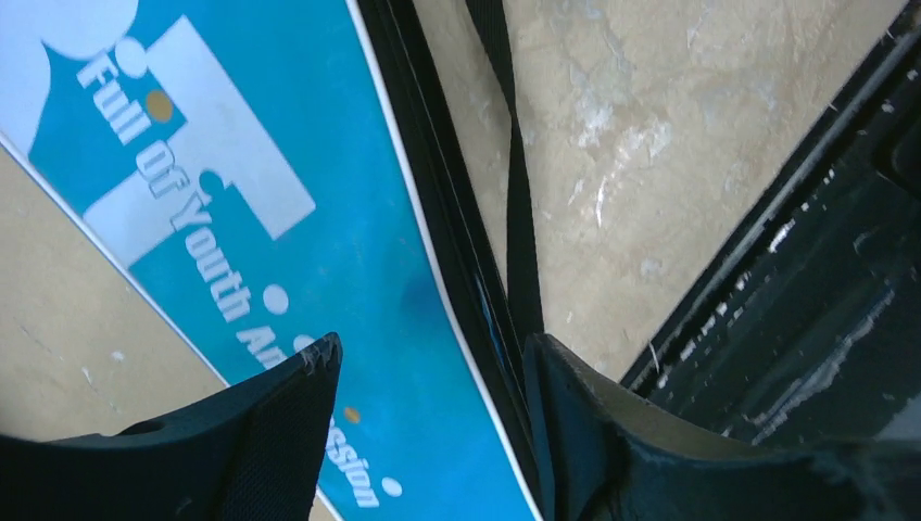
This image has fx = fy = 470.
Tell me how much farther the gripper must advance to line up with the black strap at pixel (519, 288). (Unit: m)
0.064 m along the approach axis.
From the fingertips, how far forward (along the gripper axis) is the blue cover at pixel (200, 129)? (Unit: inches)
Around 3.1 in forward.
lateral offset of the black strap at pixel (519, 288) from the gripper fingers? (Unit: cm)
Close to 3.3 cm right.
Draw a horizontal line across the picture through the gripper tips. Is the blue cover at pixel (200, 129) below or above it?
The blue cover at pixel (200, 129) appears above the gripper tips in the picture.
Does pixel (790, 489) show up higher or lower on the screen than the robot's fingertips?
In the image, pixel (790, 489) appears lower than the robot's fingertips.
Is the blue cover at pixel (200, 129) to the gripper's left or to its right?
Hmm, left.
